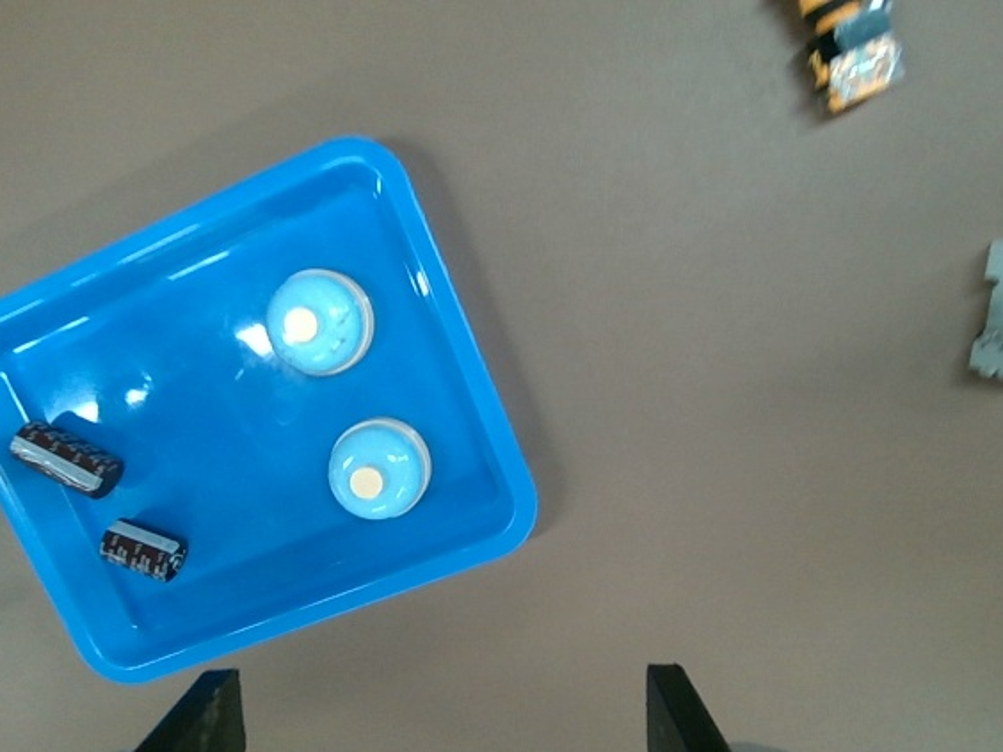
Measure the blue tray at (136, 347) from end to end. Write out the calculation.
Actual span: about 25.8 cm
Endpoints: (149, 228), (320, 619)
Span in pixels = sqrt((320 - 149)^2 + (619 - 228)^2) = 427 px
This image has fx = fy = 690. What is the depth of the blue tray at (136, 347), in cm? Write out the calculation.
Distance from the camera = focal length * actual span / span in pixels = 690 * 25.8 / 427 = 41.7 cm
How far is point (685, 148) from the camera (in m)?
0.397
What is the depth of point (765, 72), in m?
0.385
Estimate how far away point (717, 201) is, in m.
0.401
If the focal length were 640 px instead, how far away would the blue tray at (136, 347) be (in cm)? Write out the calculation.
Distance from the camera = focal length * actual span / span in pixels = 640 * 25.8 / 427 = 38.7 cm
